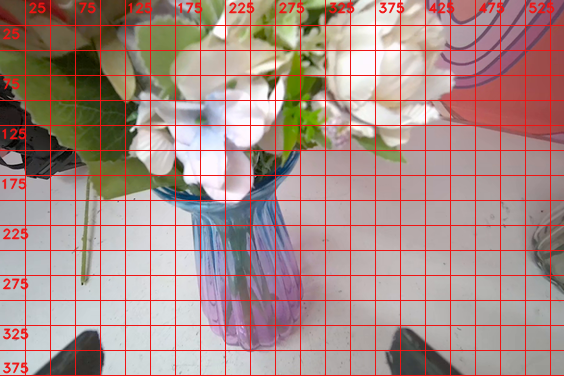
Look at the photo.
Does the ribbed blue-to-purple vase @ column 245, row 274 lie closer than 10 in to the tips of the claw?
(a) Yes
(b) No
(a)
